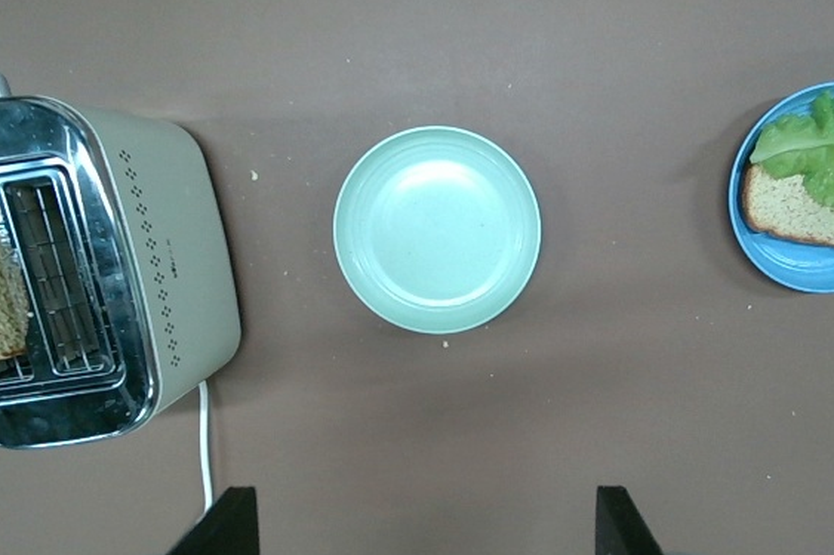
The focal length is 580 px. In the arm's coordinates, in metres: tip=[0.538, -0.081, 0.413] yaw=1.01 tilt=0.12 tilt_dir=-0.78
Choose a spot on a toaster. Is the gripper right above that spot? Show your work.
Toaster: pixel (102, 204)
Where the gripper would land: (465, 261)
Gap right in the image ≈ -0.242 m
Gap up in the image ≈ 0.073 m
Image right, in the arm's axes = (cos(yaw), sin(yaw)) = (cos(1.01), sin(1.01)) = (0.532, 0.847)
Image up, in the arm's axes = (-sin(yaw), cos(yaw)) = (-0.847, 0.532)
Move = gap right × image right + gap up × image up = -0.242 × (0.532, 0.847) + 0.073 × (-0.847, 0.532) = (-0.191, -0.166) m
New position = tip + move = (0.538, -0.081) + (-0.191, -0.166) = (0.347, -0.247) m
Distance to move = √((-0.191)² + (-0.166)²) = 0.253 m
Lined up (within 0.02 m)? 0.253 ≥ 0.02, so no
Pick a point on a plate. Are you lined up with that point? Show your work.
Plate: pixel (436, 224)
Where the gripper would land: (465, 261)
Gap right in the image ≈ -0.028 m
Gap up in the image ≈ 0.038 m
Image right, in the arm's axes = (cos(yaw), sin(yaw)) = (cos(1.01), sin(1.01)) = (0.532, 0.847)
Image up, in the arm's axes = (-sin(yaw), cos(yaw)) = (-0.847, 0.532)
Move = gap right × image right + gap up × image up = -0.028 × (0.532, 0.847) + 0.038 × (-0.847, 0.532) = (-0.047, -0.003) m
New position = tip + move = (0.538, -0.081) + (-0.047, -0.003) = (0.491, -0.084) m
Distance to move = √((-0.047)² + (-0.003)²) = 0.047 m
Lined up (within 0.02 m)? 0.047 ≥ 0.02, so no
